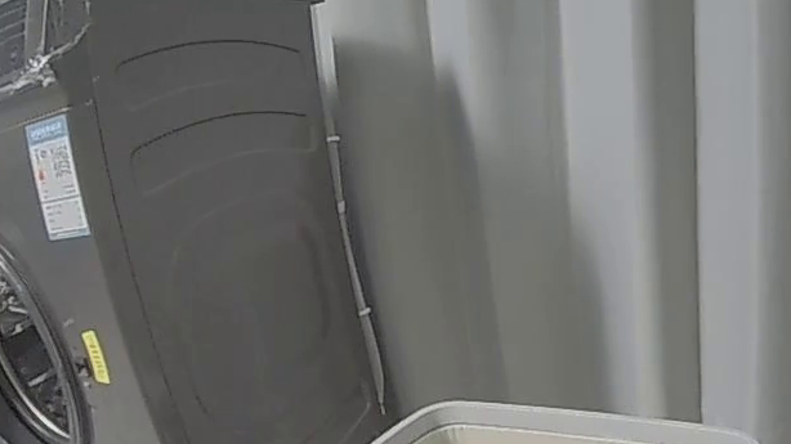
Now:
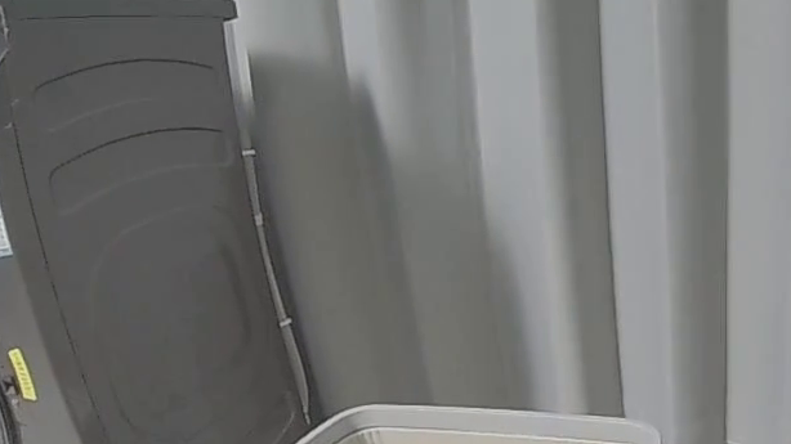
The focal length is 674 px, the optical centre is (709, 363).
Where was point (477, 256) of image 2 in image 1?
[559, 252]
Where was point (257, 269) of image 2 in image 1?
[337, 257]
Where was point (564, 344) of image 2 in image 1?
[646, 343]
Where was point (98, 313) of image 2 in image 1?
[177, 297]
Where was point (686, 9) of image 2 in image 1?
[783, 6]
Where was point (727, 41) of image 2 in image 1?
out of view
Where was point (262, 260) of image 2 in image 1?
[343, 248]
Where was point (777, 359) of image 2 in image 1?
out of view
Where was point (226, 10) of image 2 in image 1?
out of view
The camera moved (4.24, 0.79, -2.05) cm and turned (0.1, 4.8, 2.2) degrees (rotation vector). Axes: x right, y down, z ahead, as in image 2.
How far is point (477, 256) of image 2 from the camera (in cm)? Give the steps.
Match in image 1: (559, 252)
Lens distortion: too large to triangulate
Depth: about 105.7 cm
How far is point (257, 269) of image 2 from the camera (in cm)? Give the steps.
Match in image 1: (337, 257)
Lens distortion: too large to triangulate
Depth: about 81.1 cm
